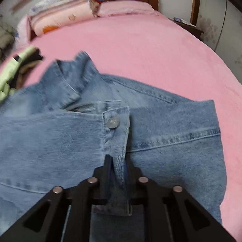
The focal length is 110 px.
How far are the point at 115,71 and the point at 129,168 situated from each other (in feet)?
0.70

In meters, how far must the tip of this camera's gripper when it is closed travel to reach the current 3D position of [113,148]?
0.02

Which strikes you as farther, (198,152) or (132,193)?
(198,152)

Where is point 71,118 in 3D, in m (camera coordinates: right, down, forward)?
(-0.074, -0.005, 0.160)

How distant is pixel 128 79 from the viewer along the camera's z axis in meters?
0.22

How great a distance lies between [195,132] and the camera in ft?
0.45

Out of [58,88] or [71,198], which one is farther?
[58,88]

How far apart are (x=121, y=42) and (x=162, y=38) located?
18.1 centimetres

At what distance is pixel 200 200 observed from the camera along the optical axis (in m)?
0.09

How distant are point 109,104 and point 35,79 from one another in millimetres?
279

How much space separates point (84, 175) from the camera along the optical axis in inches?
4.95

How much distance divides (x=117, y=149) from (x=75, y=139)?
6.1 centimetres

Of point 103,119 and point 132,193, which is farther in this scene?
point 103,119

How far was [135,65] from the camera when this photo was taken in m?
0.25

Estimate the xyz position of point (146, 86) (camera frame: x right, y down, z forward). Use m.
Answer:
(0.050, -0.065, 0.209)

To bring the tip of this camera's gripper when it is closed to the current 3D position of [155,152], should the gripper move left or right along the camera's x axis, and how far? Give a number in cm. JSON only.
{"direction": "right", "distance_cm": 4.9}

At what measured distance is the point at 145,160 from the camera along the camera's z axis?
0.442ft

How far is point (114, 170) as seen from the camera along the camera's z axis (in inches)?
4.71

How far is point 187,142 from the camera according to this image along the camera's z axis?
0.14 m

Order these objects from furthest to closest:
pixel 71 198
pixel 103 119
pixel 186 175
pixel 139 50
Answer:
pixel 139 50 > pixel 103 119 > pixel 186 175 > pixel 71 198

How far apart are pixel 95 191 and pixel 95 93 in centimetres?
16.9

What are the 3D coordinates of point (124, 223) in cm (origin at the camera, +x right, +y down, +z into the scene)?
(0.6, 12.0, 9.3)

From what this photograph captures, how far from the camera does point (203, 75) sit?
234 millimetres

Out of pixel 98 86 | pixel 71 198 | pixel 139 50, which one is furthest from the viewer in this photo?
pixel 139 50

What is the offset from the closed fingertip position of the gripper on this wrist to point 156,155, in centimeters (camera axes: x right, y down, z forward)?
(5.0, 0.0, 0.9)

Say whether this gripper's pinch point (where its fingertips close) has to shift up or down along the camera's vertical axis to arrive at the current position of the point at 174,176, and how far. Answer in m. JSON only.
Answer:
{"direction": "down", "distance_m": 0.022}

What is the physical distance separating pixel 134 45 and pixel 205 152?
14.20 inches
